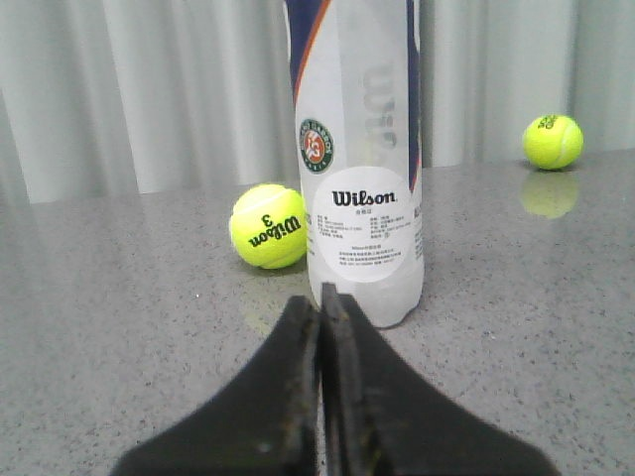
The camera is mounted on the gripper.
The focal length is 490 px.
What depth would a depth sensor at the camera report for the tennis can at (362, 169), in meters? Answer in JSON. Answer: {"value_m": 0.264}
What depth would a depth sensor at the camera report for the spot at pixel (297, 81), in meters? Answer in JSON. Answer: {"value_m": 0.267}
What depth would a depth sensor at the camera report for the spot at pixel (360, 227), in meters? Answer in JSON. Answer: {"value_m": 0.274}
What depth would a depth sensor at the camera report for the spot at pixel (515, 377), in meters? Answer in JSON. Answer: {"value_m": 0.250}
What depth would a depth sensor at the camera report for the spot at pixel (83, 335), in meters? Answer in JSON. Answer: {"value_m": 0.322}
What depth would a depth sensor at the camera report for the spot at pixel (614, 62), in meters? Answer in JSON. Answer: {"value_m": 0.670}
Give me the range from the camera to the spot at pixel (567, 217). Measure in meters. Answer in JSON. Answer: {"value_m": 0.447}
